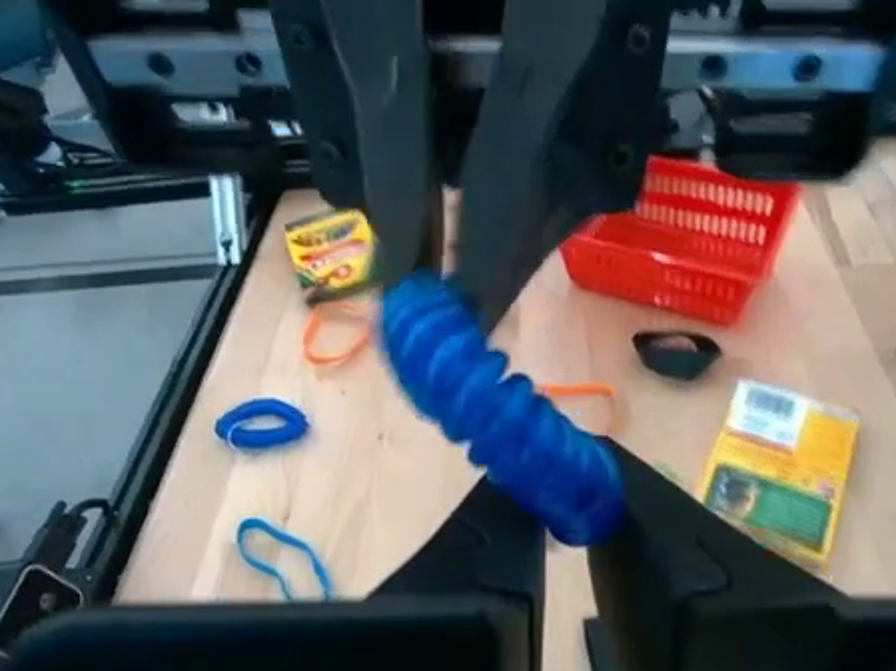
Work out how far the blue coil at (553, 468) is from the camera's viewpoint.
approximately 8 centimetres

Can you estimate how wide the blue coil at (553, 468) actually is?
approximately 1 centimetre

